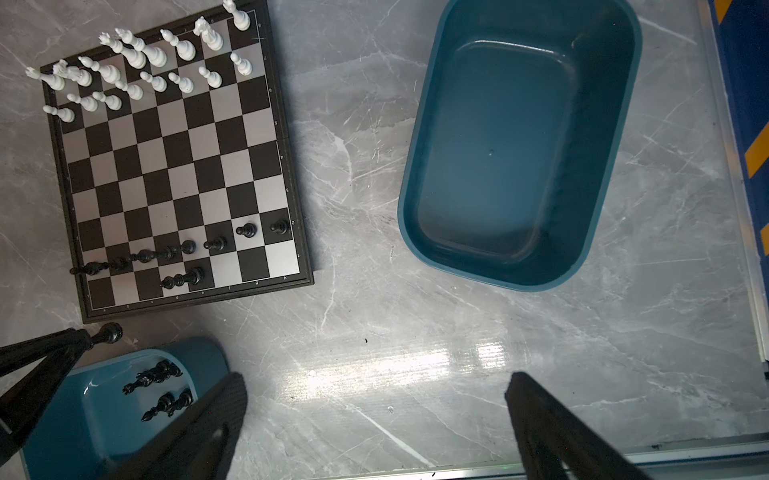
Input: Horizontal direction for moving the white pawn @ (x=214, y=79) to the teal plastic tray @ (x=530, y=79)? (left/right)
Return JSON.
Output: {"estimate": "right"}
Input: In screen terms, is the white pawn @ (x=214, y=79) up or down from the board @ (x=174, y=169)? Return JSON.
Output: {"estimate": "up"}
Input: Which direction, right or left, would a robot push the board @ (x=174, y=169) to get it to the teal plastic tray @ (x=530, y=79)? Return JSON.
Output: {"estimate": "right"}
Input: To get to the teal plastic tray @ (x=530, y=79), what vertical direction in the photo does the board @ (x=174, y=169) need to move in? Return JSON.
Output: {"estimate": "up"}
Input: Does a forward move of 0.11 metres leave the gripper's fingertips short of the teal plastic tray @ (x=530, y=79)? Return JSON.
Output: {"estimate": true}
